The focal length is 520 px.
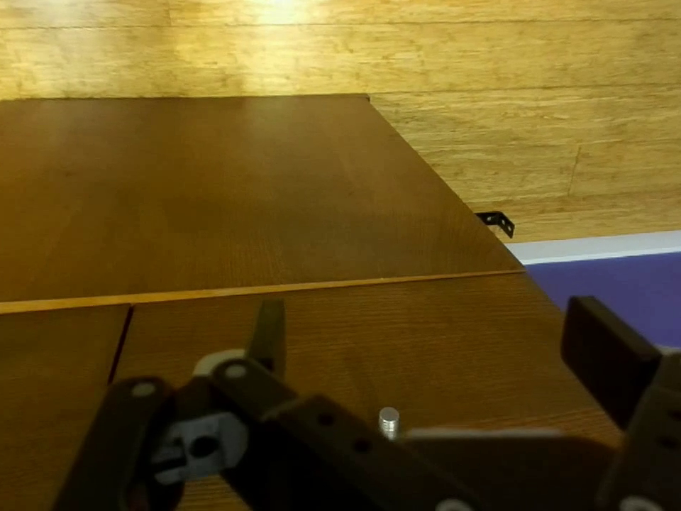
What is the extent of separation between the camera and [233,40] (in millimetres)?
1055

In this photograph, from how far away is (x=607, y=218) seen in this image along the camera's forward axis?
4.947 feet

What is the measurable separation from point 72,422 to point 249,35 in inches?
36.32

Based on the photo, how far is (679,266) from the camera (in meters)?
1.569

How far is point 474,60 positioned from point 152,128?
72.6cm

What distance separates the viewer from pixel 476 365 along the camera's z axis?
1.218 ft

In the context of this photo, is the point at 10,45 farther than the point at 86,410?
Yes

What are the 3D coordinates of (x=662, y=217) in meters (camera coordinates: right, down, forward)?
(0.938, -0.111, 1.553)

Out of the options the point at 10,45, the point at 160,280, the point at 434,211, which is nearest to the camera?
the point at 160,280

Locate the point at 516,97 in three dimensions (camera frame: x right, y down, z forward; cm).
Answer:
(41.4, -37.3, 124.7)

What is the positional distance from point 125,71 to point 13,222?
61.2cm

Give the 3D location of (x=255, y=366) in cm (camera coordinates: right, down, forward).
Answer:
(-2.0, 2.5, 11.8)

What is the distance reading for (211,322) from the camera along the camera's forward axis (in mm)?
411

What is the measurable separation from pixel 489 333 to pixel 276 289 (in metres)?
0.179

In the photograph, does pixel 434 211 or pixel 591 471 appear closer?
pixel 591 471

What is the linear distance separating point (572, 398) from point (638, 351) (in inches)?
9.57

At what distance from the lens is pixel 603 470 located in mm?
87

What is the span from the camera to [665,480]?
3.00 inches

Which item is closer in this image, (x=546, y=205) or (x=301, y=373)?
(x=301, y=373)

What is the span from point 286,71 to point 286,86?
0.031 meters

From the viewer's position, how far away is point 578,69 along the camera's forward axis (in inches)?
49.00

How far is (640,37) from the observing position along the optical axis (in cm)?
123.8

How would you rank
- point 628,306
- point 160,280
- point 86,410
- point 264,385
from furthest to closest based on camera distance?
point 628,306, point 160,280, point 86,410, point 264,385
